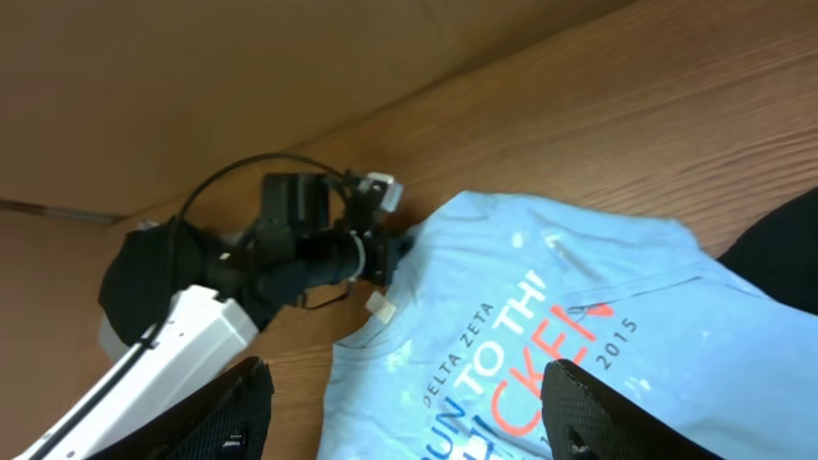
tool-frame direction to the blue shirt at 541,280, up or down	down
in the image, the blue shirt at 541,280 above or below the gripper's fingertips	above
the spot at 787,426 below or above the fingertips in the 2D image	below
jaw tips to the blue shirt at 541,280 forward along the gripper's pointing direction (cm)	35.8
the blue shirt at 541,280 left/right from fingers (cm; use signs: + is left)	-16.2
